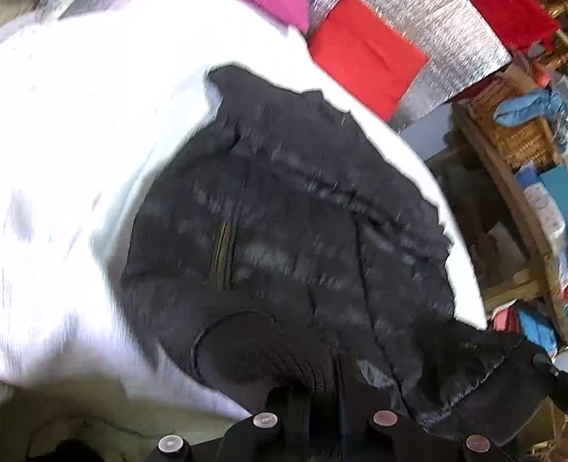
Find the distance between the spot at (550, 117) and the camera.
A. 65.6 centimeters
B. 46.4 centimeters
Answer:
A. 65.6 centimeters
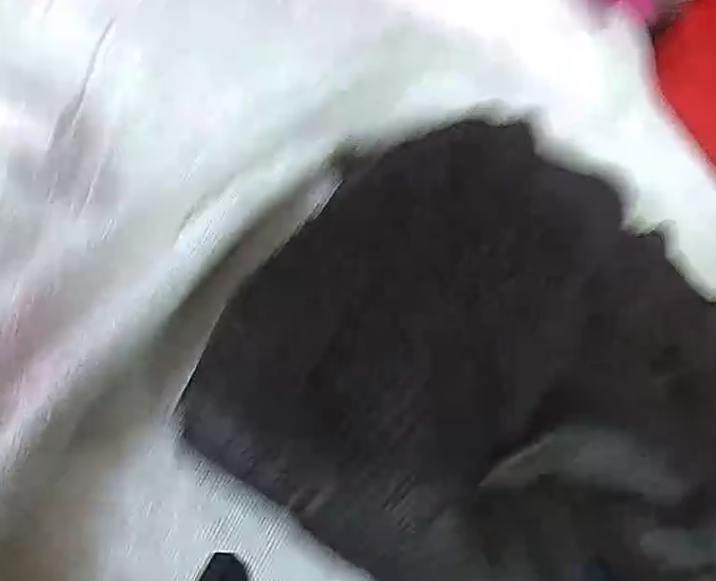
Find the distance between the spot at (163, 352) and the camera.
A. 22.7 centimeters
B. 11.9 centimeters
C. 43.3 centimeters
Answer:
A. 22.7 centimeters
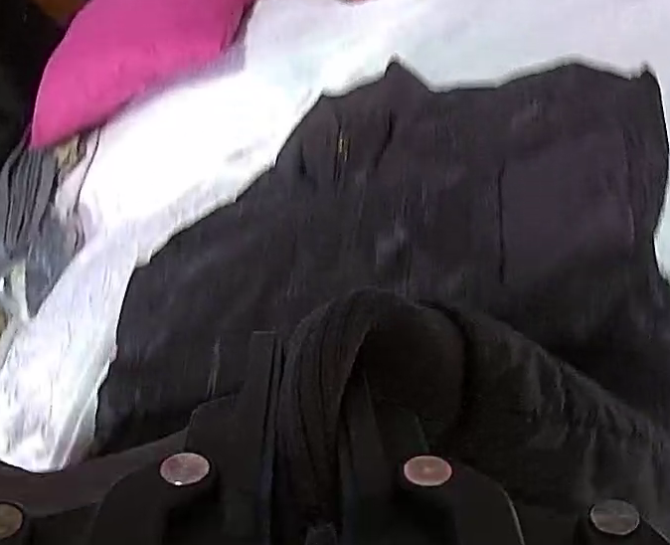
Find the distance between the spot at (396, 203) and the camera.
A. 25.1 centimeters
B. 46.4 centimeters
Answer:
B. 46.4 centimeters
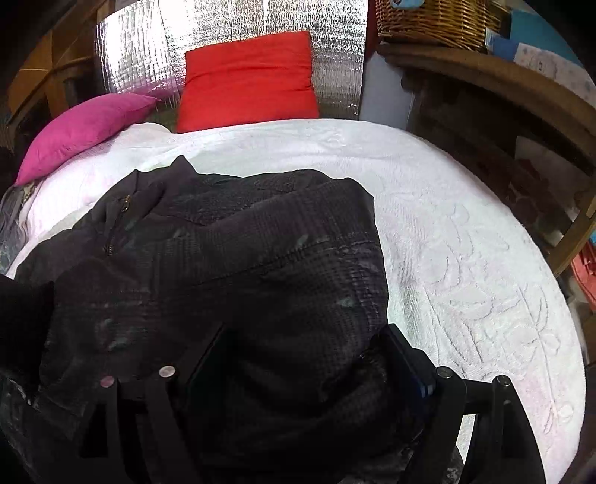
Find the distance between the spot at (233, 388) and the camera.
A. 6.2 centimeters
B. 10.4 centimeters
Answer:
B. 10.4 centimeters
